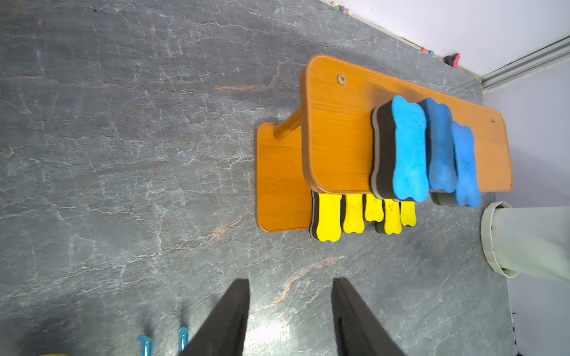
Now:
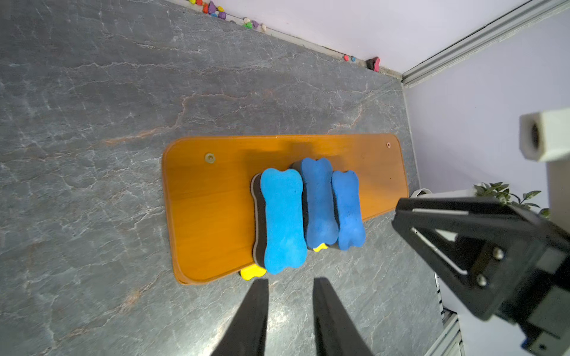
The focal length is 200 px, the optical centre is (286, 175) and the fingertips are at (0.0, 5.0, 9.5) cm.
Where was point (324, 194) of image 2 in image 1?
[445, 138]
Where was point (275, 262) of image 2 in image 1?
[401, 187]
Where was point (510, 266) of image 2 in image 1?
out of view
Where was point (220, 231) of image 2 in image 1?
[345, 149]
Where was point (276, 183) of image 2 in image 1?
[404, 111]
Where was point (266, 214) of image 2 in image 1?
[396, 137]
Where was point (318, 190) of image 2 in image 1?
[440, 132]
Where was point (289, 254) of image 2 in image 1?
[412, 185]
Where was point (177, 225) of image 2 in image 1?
[313, 130]
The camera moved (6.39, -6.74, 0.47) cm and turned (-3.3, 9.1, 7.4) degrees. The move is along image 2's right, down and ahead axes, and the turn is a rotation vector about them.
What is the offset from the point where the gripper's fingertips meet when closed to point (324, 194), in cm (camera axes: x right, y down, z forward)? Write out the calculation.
Match in image 1: (445, 138)
Lens distortion: small
Without the rotation = (445, 138) rotated by (3.3, -9.1, -7.4) degrees = (394, 114)
Shift in y = 114 - 194 = -80 px
Pixels from centre = 114 - 175 = -61 px
Depth = (focal length * move down - pixels from centre * move ahead) / shift = (200 * (-6.74) - (-61) * 0.47) / (-80) = (-1348 - (-28.67)) / (-80) = -1319.33 / (-80) = 16.5 cm
Right of the camera ≈ 3.1 cm
Down from the camera ≈ 1.4 cm
From the fingertips = (right, down, depth) - fingertips = (3.1, 1.4, 16.5) - (0.0, 5.0, 9.5) = (3.1, -3.6, 7.0) cm
Is that point where the fingertips would close? no
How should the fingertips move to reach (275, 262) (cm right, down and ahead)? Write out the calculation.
Match in image 1: (401, 187)
Lens distortion: small
Without the rotation = (401, 187) rotated by (3.3, -9.1, -7.4) degrees = (362, 163)
Shift in y = 163 - 262 = -99 px
Pixels from centre = 163 - 175 = -12 px
Depth = (focal length * move down - pixels from centre * move ahead) / shift = (200 * (-6.74) - (-12) * 0.47) / (-99) = (-1348 - (-5.64)) / (-99) = -1342.36 / (-99) = 13.6 cm
Right of the camera ≈ -0.8 cm
Down from the camera ≈ 5.5 cm
From the fingertips = (right, down, depth) - fingertips = (-0.8, 5.5, 13.6) - (0.0, 5.0, 9.5) = (-0.8, 0.5, 4.1) cm
Is that point where the fingertips would close? no
